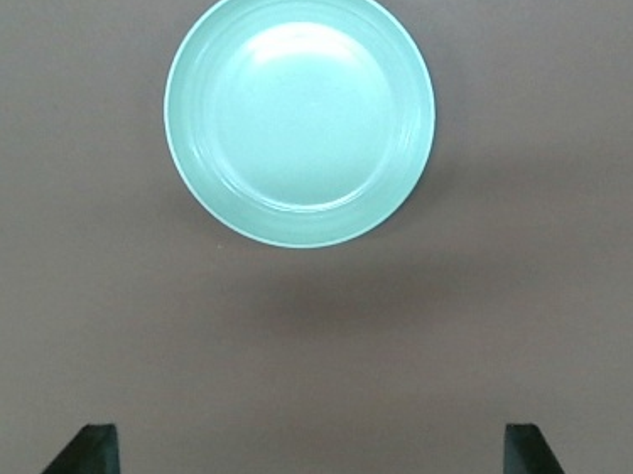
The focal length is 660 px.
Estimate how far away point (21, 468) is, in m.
0.566
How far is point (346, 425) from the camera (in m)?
0.554
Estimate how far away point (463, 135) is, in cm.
50.5
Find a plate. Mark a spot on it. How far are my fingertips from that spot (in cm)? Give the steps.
Where the fingertips would meet: at (313, 438), depth ≈ 16.4 cm
Plate: at (302, 103), depth ≈ 49.5 cm
Ahead = object depth − fingertip depth = 49.5 − 16.4 = 33.1 cm
Right of the fingertips ≈ -2.9 cm
Down from the fingertips ≈ -12.8 cm
Total distance = √(ahead² + right² + down²) = √(33.1² + (-2.9)² + (-12.8)²) = 35.6 cm
